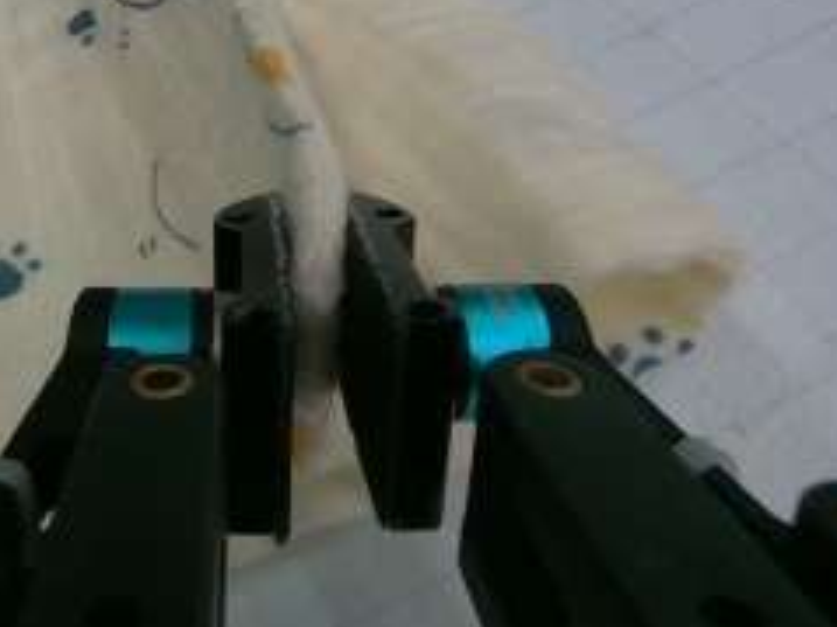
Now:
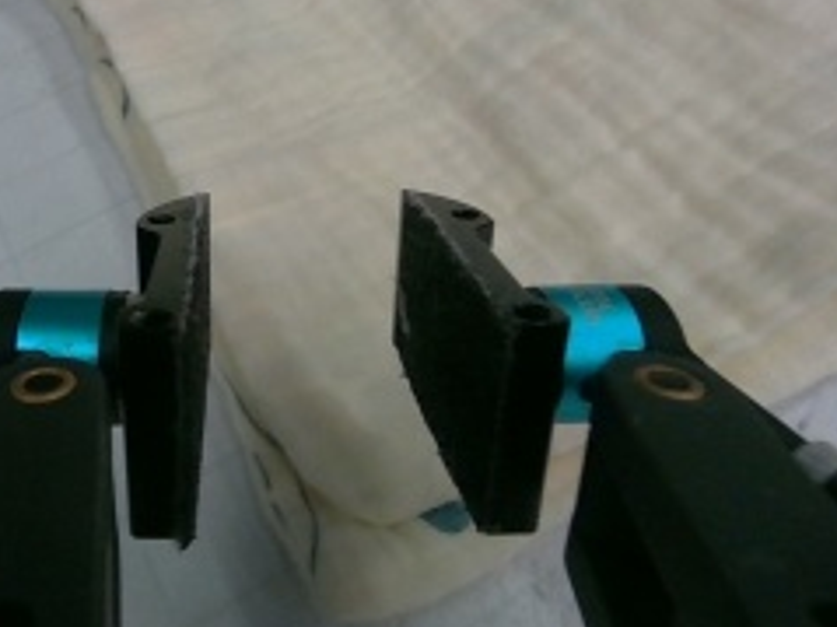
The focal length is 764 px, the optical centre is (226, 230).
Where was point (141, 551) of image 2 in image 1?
hidden
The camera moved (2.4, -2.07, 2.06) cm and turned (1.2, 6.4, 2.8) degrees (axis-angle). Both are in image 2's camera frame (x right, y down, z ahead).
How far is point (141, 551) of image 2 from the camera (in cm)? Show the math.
Same point in image 1: hidden, so can't triangulate
Depth by eye ≈ 11.9 cm
